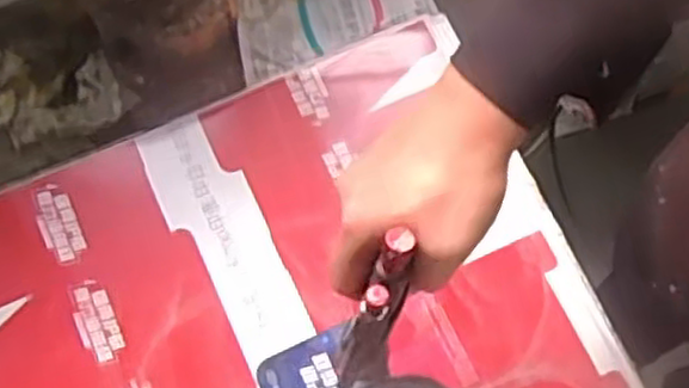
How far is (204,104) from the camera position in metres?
0.717

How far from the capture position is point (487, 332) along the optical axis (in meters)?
0.643

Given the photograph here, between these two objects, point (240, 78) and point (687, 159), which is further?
point (240, 78)

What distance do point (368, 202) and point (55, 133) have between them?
0.378 m

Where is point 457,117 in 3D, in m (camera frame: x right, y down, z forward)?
(0.057, -0.038, 0.419)

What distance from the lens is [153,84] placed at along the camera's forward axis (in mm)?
720

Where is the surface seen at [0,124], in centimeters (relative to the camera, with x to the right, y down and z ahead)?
(-28.4, -5.7, 71.1)

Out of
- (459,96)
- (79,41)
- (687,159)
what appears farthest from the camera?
(79,41)

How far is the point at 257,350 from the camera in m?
0.650

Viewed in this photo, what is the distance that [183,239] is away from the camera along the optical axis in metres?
0.682

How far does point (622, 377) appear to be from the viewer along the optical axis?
62.7cm

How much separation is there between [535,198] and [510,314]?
9.6 cm

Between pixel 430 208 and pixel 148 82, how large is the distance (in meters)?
0.382

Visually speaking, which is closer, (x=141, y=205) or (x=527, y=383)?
(x=527, y=383)

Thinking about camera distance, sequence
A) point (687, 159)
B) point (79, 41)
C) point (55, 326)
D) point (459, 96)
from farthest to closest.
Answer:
point (79, 41), point (55, 326), point (687, 159), point (459, 96)

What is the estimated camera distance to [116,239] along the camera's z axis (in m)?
0.687

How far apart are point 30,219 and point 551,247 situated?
1.365ft

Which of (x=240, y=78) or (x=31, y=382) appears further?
(x=240, y=78)

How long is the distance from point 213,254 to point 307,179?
0.098m

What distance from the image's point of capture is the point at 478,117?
414 mm

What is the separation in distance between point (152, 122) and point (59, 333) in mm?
184

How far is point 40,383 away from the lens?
0.655 metres

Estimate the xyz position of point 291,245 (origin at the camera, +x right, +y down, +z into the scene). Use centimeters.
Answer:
(-4.2, 4.1, 67.7)
